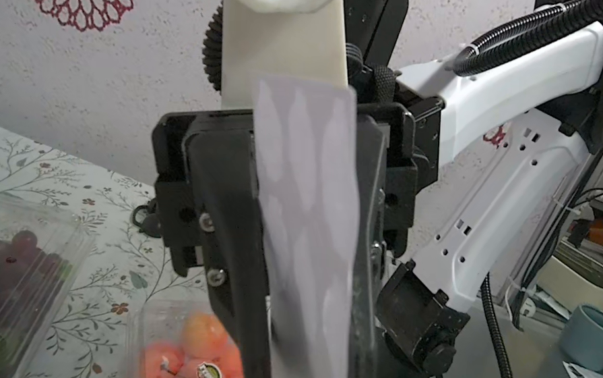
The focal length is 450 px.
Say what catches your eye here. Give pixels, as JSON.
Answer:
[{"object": "sticker sheet", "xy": [306, 228]}]

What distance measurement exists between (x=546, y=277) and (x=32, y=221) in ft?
2.852

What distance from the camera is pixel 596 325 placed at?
2.225 feet

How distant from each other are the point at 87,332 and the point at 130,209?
0.234 metres

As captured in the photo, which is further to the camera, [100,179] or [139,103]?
[139,103]

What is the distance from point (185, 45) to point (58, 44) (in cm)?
20.8

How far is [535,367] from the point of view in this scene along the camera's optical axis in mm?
655

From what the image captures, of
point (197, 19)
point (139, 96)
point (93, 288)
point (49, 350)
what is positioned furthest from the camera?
point (139, 96)

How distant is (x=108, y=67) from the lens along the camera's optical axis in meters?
0.764

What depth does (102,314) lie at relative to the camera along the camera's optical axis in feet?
1.633

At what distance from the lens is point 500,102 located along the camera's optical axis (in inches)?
12.37

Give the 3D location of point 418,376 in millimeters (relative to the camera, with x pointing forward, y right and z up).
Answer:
(455, 120, -177)

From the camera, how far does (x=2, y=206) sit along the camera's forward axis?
58.9 cm

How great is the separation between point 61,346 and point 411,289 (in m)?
0.333

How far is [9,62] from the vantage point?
2.585 feet

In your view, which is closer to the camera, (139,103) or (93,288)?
(93,288)

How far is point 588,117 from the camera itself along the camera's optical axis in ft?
1.201

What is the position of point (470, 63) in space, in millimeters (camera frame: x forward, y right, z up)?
(293, 114, 80)
